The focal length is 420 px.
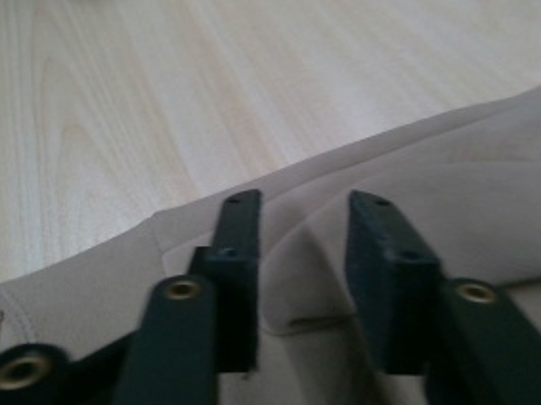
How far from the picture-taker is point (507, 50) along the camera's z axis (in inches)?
6.01

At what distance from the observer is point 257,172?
145 millimetres

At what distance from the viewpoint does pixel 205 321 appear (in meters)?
0.06

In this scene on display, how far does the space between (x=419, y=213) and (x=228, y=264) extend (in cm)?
6.2

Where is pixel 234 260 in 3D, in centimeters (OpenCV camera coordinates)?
(-0.6, 1.0, 7.1)

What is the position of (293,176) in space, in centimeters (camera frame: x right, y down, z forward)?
(0.8, -0.9, 14.2)

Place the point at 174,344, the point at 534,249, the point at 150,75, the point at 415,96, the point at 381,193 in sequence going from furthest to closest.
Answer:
1. the point at 150,75
2. the point at 415,96
3. the point at 381,193
4. the point at 534,249
5. the point at 174,344

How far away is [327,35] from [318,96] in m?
0.03

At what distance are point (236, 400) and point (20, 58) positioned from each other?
0.612 ft

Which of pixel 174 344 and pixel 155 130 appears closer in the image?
pixel 174 344

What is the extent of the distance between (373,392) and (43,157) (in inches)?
5.78

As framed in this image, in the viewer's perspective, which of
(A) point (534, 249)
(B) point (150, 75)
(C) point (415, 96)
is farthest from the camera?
(B) point (150, 75)

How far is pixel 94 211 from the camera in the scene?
0.488 feet

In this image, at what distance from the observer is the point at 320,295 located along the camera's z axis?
10.0 cm

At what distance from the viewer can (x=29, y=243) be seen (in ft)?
0.48

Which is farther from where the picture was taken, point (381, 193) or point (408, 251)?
point (381, 193)

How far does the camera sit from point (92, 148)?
0.529 ft

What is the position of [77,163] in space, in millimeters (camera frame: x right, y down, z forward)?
(-75, -15, 159)

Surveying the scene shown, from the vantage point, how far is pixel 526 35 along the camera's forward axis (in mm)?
155

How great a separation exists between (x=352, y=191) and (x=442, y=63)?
0.09m

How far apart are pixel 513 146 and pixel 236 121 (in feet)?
0.30

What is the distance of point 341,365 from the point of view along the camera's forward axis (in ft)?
0.31

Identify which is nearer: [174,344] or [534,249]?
[174,344]
